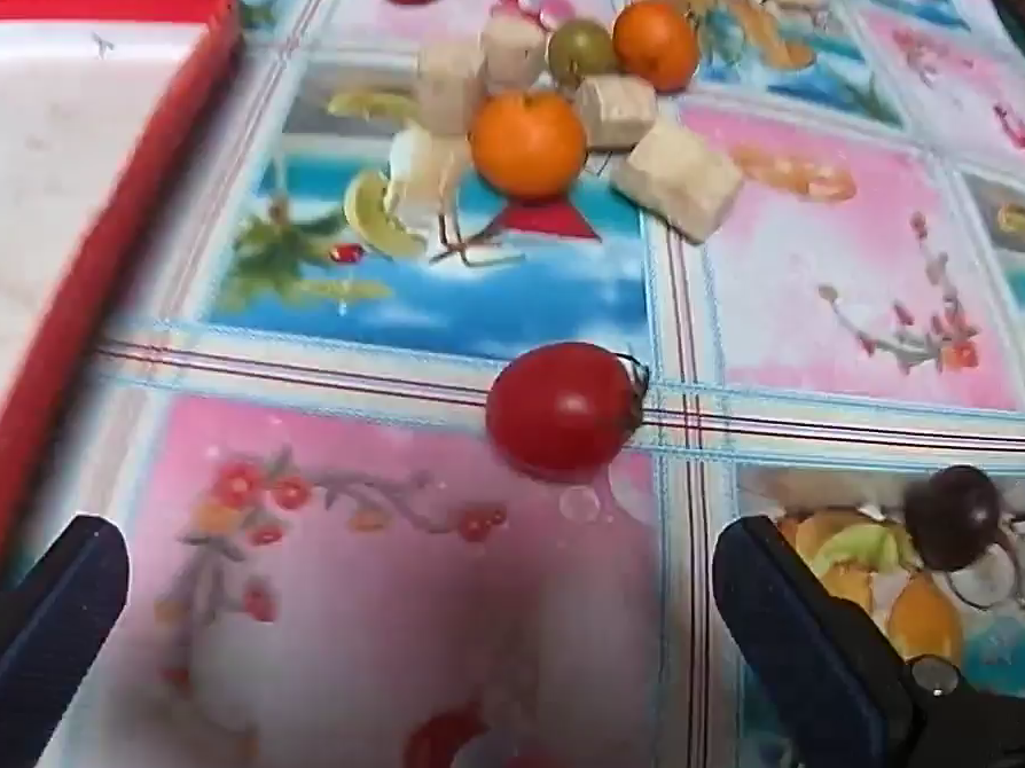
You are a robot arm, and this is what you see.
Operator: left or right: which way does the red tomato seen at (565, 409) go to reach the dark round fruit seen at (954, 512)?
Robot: Right
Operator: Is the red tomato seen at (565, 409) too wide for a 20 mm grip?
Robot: Yes
